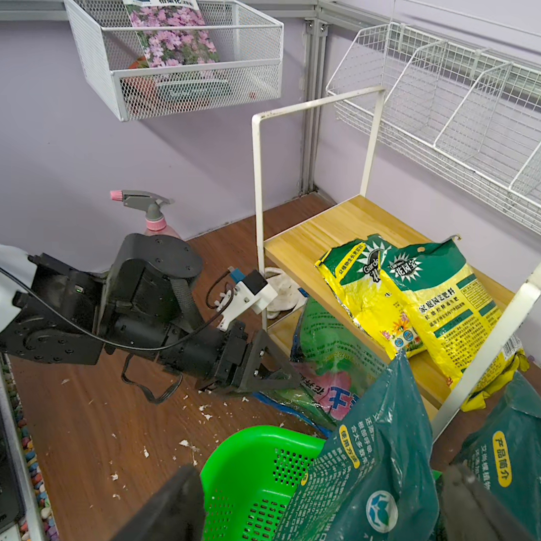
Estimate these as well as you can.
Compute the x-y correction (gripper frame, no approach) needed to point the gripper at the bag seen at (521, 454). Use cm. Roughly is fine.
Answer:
12 right and 8 down
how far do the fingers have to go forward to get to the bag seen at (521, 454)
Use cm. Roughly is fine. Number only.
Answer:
8
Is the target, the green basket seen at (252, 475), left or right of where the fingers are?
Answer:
left
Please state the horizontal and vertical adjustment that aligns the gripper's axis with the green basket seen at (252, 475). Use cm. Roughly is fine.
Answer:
9 left and 28 down
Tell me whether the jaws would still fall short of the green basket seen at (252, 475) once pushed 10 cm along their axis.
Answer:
yep
